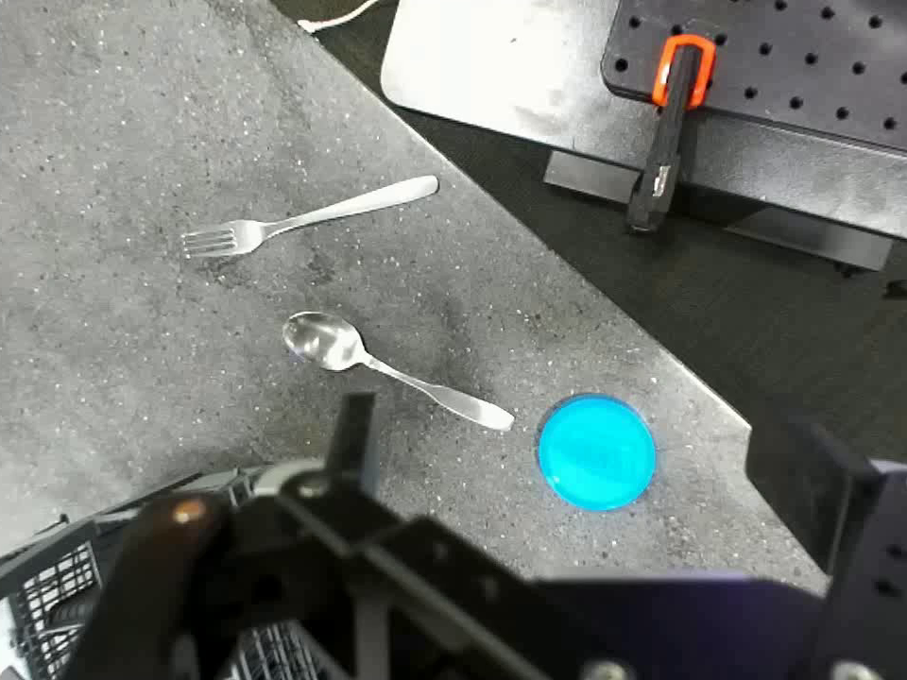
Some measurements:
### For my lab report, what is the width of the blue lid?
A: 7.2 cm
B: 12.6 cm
A: 7.2 cm

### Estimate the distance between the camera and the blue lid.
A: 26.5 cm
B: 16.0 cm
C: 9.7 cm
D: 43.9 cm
D: 43.9 cm

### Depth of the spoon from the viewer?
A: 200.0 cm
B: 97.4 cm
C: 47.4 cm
C: 47.4 cm

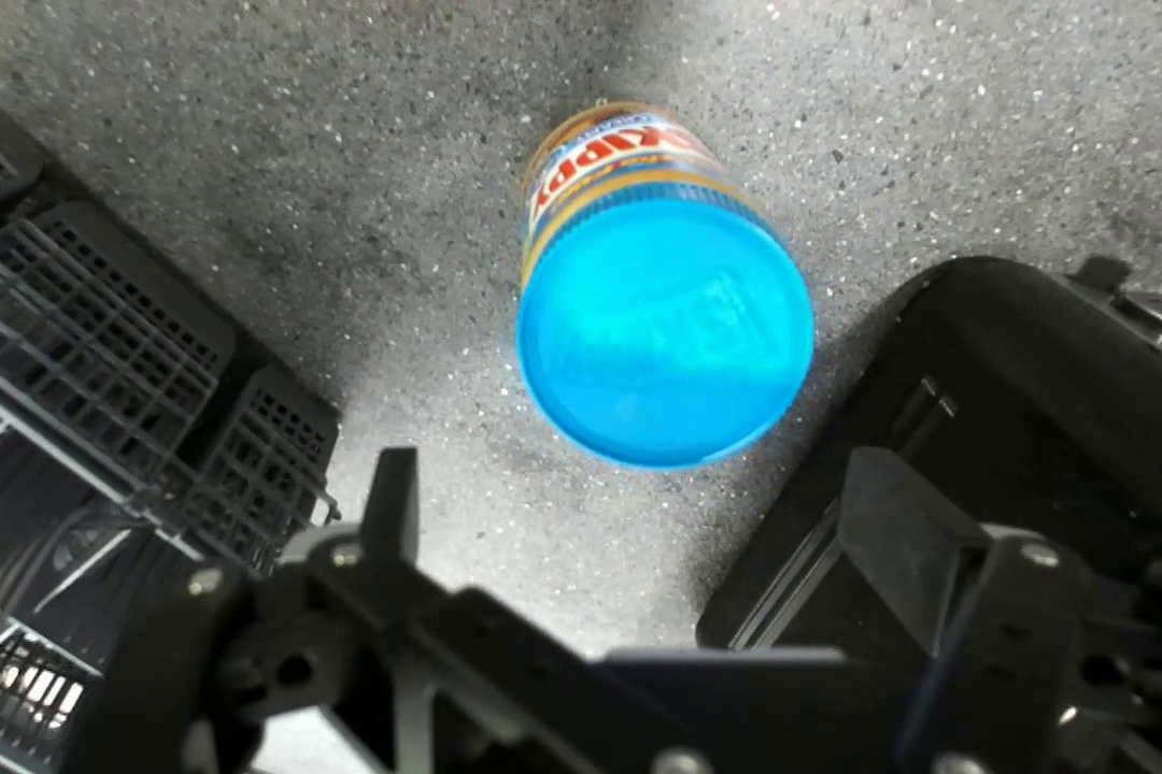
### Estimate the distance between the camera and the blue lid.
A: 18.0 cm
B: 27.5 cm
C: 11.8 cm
A: 18.0 cm

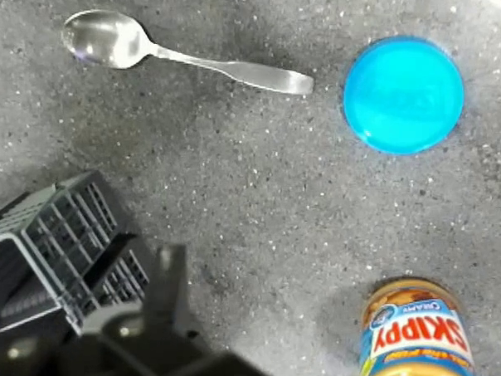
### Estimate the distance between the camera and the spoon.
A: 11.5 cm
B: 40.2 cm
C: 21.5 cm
B: 40.2 cm

